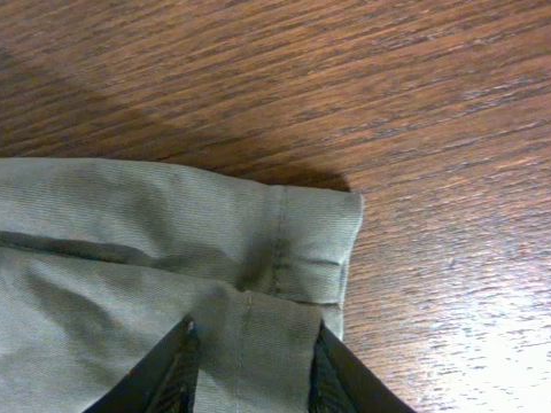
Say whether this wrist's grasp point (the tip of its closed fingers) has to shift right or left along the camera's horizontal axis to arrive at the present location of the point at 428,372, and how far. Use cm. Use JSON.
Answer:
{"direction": "right", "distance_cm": 4.8}

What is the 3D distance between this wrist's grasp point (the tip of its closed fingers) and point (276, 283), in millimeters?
16

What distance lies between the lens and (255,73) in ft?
0.317

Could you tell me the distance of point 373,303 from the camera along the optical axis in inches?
4.02

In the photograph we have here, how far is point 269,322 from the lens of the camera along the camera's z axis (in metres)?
0.094

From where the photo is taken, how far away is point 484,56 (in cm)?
9.1

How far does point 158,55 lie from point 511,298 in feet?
0.366

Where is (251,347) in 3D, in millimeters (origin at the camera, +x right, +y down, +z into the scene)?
(-6, 35, 93)

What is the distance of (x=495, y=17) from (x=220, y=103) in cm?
6.8

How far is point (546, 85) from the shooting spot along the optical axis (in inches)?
3.58

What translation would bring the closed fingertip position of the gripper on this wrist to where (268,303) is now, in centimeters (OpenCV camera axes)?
(0.5, -1.0, 0.1)

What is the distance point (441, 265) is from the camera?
99 mm

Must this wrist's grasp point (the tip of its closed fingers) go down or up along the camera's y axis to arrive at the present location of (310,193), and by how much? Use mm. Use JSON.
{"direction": "up", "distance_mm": 38}

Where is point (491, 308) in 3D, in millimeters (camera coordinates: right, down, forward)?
(55, 26, 99)

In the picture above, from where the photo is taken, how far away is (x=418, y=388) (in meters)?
0.104

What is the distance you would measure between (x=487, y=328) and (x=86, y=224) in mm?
110

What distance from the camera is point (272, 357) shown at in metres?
0.092

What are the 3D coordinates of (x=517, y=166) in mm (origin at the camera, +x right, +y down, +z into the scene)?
(58, -10, 94)

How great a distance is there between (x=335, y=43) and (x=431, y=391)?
0.096m

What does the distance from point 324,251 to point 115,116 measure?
0.069m

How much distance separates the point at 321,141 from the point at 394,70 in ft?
0.080

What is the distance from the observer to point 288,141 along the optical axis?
0.098 m
